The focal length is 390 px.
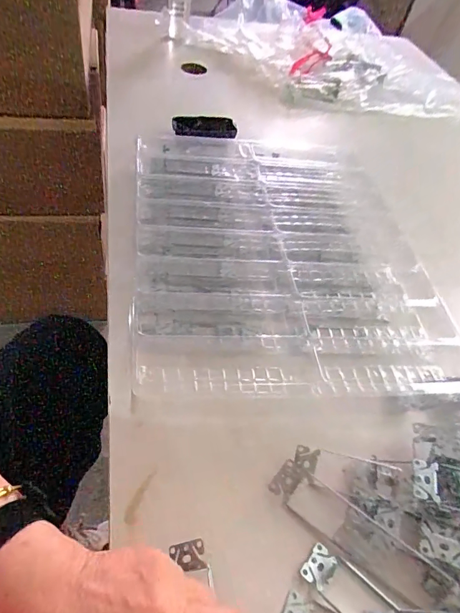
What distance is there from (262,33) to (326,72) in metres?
0.19

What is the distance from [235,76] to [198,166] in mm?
506

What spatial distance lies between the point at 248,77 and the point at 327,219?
21.71 inches

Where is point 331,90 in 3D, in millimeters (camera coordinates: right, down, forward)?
(209, -450, 895)

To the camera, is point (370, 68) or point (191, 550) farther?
point (370, 68)

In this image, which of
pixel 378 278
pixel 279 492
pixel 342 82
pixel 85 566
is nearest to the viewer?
pixel 85 566

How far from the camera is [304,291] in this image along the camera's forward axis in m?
0.47

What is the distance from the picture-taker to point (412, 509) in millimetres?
344

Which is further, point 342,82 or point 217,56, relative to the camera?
point 217,56

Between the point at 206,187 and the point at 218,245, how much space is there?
0.11 meters

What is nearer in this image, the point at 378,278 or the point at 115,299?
the point at 115,299

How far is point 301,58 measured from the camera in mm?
941

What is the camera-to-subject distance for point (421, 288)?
516mm

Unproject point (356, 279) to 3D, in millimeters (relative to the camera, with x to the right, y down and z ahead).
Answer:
(153, -31, 506)

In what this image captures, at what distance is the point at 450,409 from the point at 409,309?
136 millimetres

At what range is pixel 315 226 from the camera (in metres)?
0.55

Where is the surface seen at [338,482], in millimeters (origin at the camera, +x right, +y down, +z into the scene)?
(101, 167, 369)

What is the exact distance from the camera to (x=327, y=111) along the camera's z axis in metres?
0.90

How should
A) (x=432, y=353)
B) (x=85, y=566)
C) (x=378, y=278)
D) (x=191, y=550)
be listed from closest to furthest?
(x=85, y=566), (x=191, y=550), (x=432, y=353), (x=378, y=278)

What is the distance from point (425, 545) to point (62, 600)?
11.06 inches

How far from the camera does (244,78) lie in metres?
0.94

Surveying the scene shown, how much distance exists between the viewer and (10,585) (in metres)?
0.20

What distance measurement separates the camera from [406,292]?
0.52 meters
